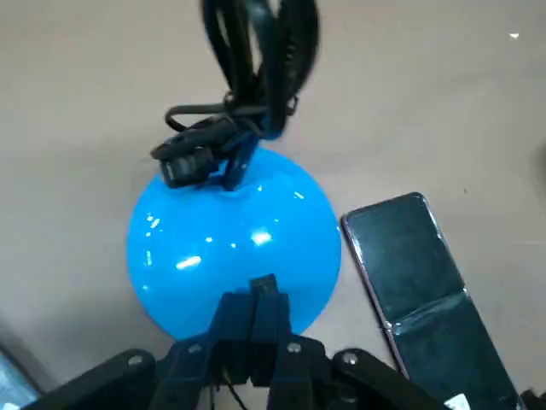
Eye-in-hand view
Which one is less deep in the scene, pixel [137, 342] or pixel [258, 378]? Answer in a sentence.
From the camera's viewpoint, the closer of pixel [137, 342] and pixel [258, 378] is pixel [258, 378].
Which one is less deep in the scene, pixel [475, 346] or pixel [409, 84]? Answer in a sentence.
From the camera's viewpoint, the closer of pixel [475, 346] and pixel [409, 84] is pixel [475, 346].
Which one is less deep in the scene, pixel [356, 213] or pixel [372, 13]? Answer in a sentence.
From the camera's viewpoint, the closer of pixel [356, 213] and pixel [372, 13] is pixel [356, 213].
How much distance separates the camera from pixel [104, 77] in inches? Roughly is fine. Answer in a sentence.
From the viewpoint of this photo, pixel [104, 77] is 9 inches away.
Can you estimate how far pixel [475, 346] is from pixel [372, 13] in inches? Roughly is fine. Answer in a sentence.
A string stretched from pixel [372, 13] to pixel [475, 346] would measure 12 inches.
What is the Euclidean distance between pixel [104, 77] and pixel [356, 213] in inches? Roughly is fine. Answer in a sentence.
The segment joining pixel [104, 77] and pixel [356, 213] has a length of 8 inches.
